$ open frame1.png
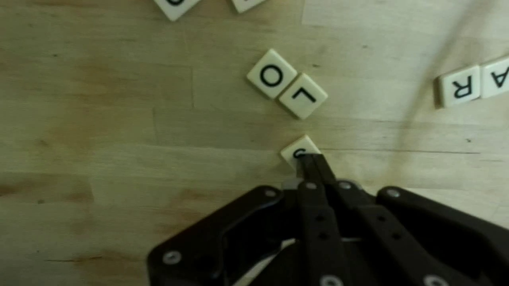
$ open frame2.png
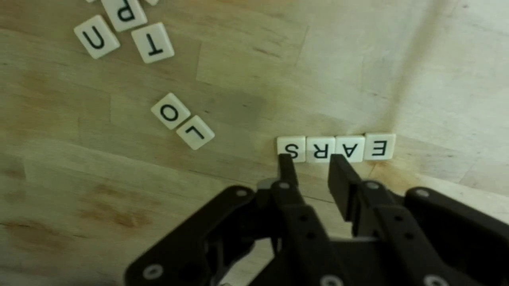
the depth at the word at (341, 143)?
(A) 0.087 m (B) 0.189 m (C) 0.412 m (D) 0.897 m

B

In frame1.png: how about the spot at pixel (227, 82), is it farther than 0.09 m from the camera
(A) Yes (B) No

A

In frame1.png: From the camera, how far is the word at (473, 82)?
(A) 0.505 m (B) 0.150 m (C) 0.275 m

B

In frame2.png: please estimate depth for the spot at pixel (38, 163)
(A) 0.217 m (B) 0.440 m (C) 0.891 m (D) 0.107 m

A

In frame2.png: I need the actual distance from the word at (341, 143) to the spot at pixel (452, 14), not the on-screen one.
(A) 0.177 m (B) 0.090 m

B

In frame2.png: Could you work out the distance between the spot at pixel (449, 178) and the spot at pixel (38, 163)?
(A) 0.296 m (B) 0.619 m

A

